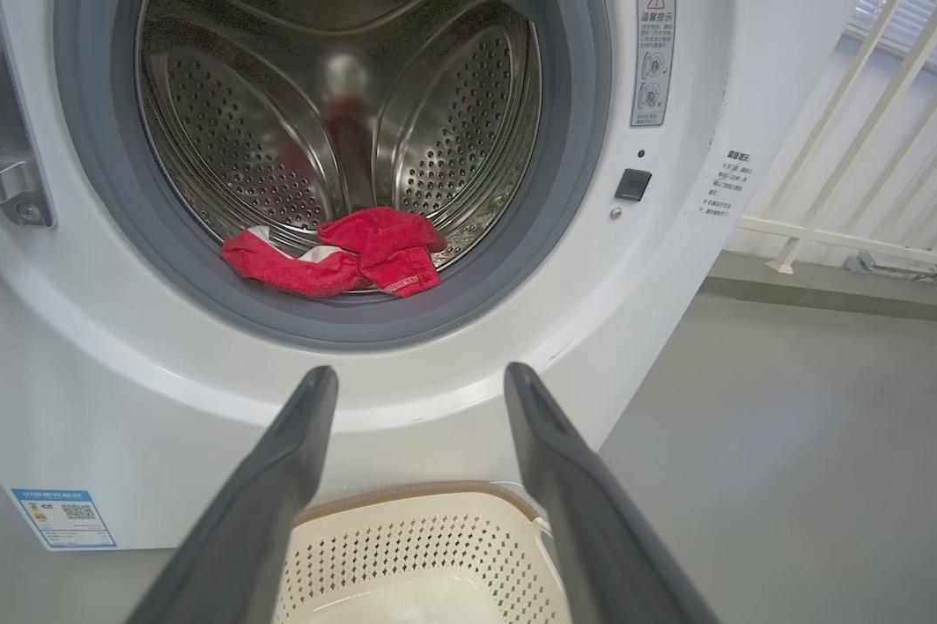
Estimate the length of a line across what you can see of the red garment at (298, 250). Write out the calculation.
True size ≈ 17.8 cm
Edge pixels: (223, 250), (430, 252)
Size in pixels = sqrt((430 - 223)^2 + (252 - 250)^2) = 207 px
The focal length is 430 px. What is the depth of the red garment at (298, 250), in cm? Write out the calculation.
Depth = focal length * true size / size in pixels = 430 * 17.8 / 207 = 37.0 cm
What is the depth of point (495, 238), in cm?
36.1
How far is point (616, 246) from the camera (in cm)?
34.7
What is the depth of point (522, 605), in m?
0.465
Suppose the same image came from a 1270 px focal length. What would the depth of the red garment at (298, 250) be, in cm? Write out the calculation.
Depth = focal length * true size / size in pixels = 1270 * 17.8 / 207 = 109.2 cm
